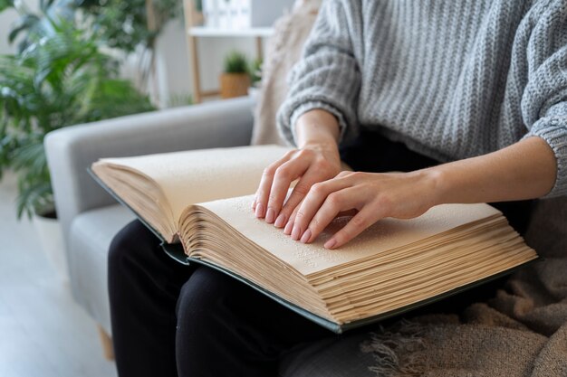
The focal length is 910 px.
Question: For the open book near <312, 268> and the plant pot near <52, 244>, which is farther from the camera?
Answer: The plant pot is the farther one.

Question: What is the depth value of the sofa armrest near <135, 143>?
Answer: 1.61 m from the camera.

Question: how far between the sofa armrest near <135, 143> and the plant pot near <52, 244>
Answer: They're about 0.44 m apart.

